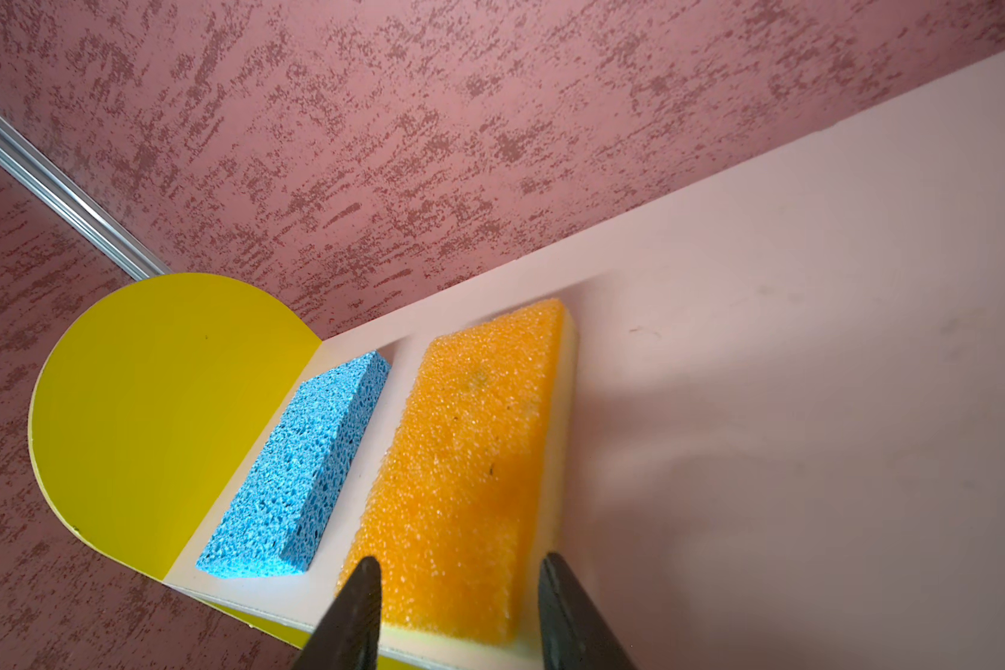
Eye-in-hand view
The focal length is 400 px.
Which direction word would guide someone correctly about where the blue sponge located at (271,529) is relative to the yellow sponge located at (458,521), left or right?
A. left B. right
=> A. left
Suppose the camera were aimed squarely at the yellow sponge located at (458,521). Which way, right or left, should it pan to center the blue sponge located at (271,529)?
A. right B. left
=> B. left
